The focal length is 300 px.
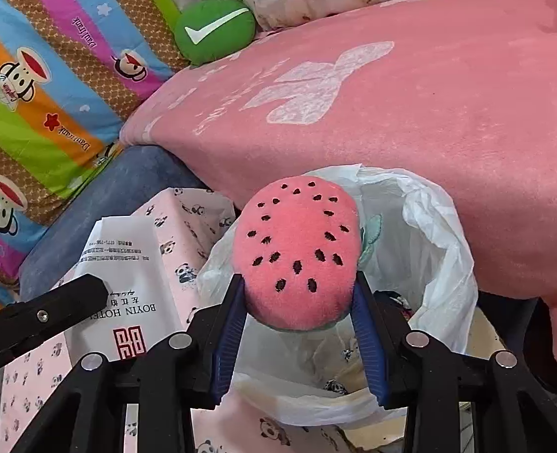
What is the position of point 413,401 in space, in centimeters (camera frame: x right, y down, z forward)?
(3.1, 4.3, 6.0)

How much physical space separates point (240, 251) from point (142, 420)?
0.08m

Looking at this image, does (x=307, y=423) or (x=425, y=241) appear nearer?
(x=307, y=423)

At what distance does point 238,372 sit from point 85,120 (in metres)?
1.13

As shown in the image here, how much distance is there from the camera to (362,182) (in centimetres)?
30.5

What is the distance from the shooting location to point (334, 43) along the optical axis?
59.0cm

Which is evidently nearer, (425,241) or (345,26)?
(425,241)

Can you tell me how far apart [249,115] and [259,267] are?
0.42 meters

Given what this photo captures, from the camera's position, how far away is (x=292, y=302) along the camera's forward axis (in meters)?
0.11

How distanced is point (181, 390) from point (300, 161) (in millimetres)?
342

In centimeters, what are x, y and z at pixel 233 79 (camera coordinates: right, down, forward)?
(-12.4, -38.9, 74.5)

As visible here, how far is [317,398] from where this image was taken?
0.616 ft

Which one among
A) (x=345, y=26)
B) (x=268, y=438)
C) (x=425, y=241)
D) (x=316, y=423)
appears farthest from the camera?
(x=345, y=26)

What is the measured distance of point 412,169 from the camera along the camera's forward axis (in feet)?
0.89

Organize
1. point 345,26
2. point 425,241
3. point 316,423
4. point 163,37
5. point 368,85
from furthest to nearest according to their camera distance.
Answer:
point 163,37, point 345,26, point 368,85, point 425,241, point 316,423

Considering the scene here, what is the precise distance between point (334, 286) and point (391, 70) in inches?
15.87

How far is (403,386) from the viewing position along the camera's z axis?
6.5 centimetres

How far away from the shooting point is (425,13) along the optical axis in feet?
1.61

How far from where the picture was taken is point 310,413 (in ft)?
0.58

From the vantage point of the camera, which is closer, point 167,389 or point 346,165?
point 167,389

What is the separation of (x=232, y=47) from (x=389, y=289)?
1128mm

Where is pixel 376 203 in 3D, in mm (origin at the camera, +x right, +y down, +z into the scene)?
(104, -24, 315)

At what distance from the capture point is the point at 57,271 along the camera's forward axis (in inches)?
26.93
